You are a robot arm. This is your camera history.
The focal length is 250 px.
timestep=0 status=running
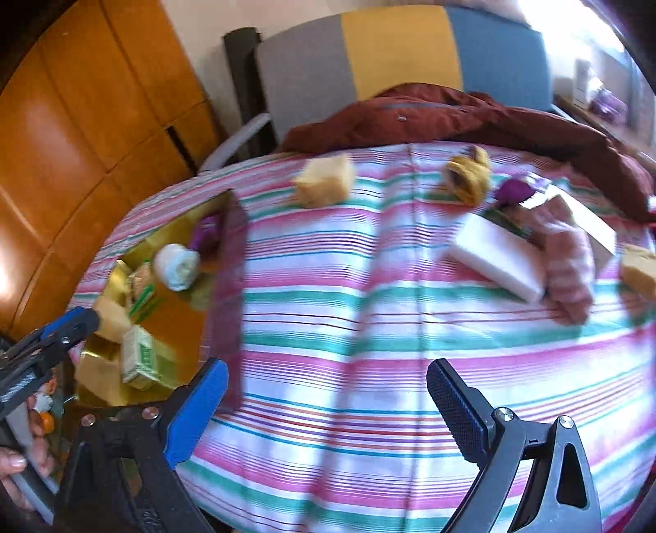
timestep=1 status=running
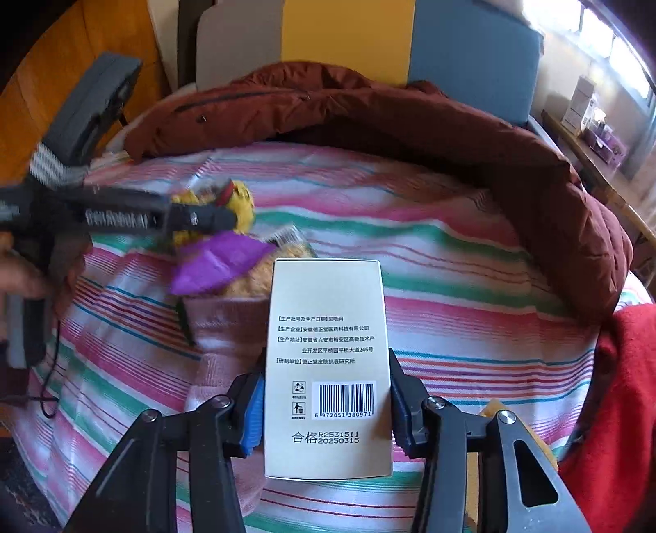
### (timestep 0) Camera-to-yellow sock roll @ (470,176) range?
about 22.5cm

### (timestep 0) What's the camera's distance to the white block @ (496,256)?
about 18.2cm

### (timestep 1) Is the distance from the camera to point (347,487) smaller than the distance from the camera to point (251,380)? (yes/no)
no

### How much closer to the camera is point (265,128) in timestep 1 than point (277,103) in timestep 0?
57.0cm

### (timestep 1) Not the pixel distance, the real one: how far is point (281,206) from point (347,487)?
about 21.8cm

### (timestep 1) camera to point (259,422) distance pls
about 7.9cm

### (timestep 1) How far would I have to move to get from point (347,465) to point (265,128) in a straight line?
about 30.3cm

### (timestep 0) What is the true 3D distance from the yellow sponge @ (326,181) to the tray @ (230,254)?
about 13.5cm

